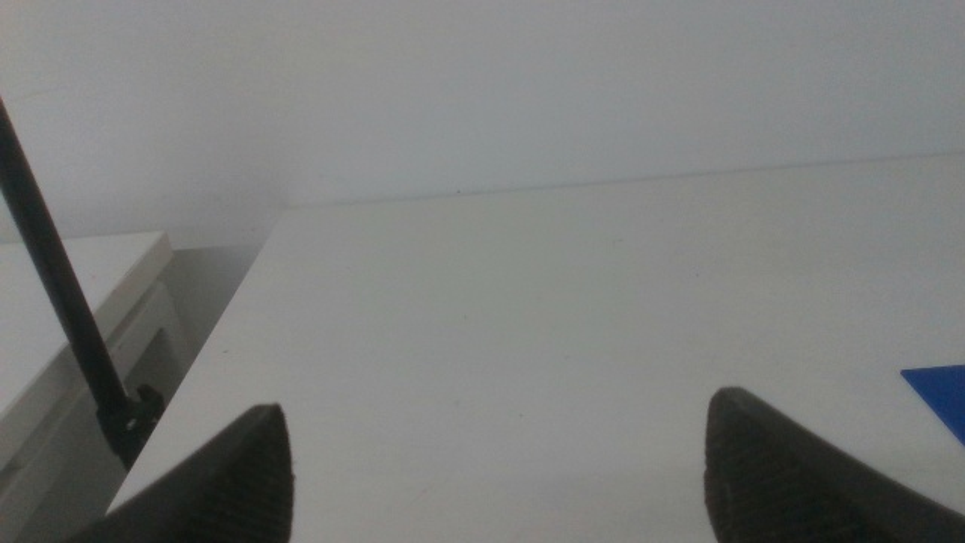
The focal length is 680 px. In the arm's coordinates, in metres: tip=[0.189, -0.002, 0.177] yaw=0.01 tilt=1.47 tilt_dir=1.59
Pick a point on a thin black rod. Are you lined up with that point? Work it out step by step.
Thin black rod: pixel (61, 287)
Spot straight below the gripper: below the picture
Error right in the picture ≈ -0.275 m
Error up in the picture ≈ 0.287 m
Picture right, in the arm's axes = (cos(yaw), sin(yaw)) = (cos(0.01), sin(0.01)) = (1.000, 0.010)
Picture up, in the arm's axes = (-sin(yaw), cos(yaw)) = (-0.010, 1.000)
Move = error right × picture right + error up × picture up = -0.275 × (1.000, 0.010) + 0.287 × (-0.010, 1.000) = (-0.278, 0.284) m
New position = tip + move = (0.189, -0.002) + (-0.278, 0.284) = (-0.089, 0.282) m
Length of the move = √((-0.278)² + 0.284²) = 0.397 m
Lined up (within 0.02 m)? 0.397 ≥ 0.02, so no
